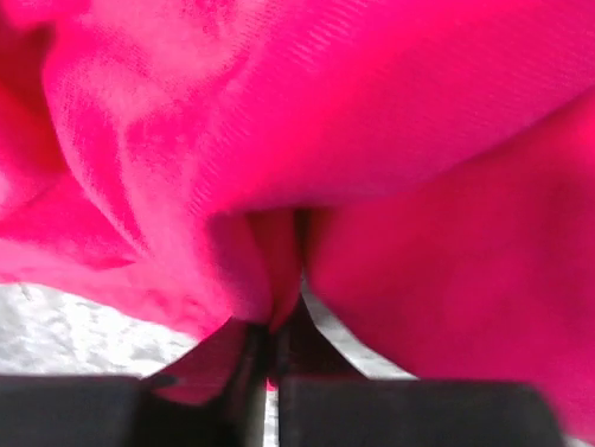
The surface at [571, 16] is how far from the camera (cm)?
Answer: 7.0 cm.
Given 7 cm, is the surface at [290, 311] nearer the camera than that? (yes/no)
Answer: No.
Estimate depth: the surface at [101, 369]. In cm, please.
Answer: 26.0 cm.
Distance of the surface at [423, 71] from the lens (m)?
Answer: 0.074 m.
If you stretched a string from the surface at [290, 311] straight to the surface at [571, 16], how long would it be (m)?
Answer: 0.082 m.
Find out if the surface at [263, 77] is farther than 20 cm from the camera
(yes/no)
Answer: No.
